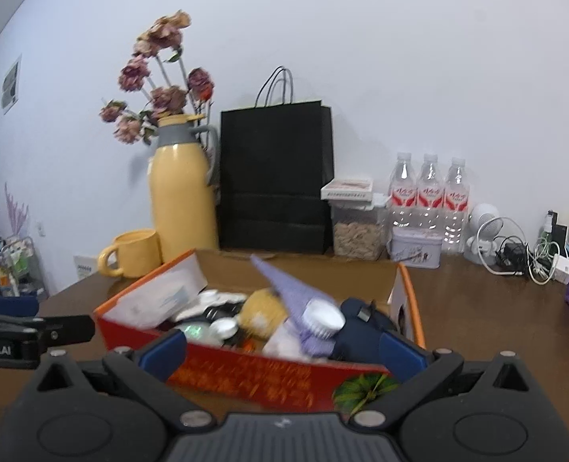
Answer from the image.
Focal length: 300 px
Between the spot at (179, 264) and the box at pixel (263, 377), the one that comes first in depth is the box at pixel (263, 377).
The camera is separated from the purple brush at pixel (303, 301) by 0.299 m.
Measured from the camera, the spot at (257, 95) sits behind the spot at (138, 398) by 0.652 m.
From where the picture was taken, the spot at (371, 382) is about 0.193 m away.
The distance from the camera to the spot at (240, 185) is 0.674 m.
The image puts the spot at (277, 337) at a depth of 0.274 m.
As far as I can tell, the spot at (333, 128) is 0.672 m from the camera.
